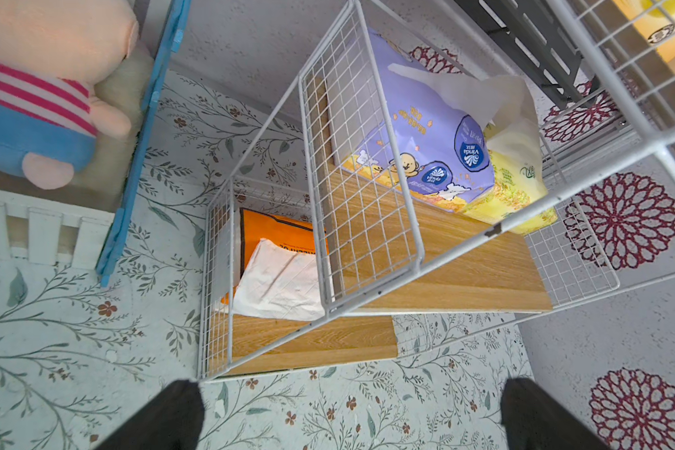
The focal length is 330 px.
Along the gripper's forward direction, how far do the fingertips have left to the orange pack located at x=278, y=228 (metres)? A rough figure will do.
0.28 m
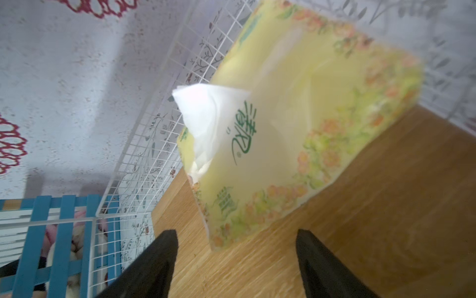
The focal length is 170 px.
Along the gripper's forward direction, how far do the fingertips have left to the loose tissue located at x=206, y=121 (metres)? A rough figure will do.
0.05 m
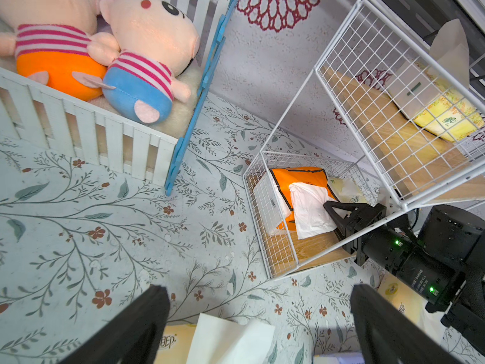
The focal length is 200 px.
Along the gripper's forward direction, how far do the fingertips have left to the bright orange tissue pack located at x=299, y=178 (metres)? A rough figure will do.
0.28 m
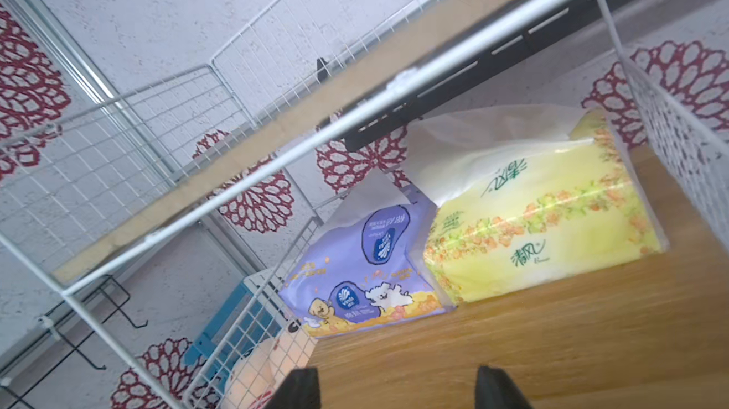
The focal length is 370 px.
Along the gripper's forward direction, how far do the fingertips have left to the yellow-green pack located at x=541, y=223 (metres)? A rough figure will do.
0.11 m
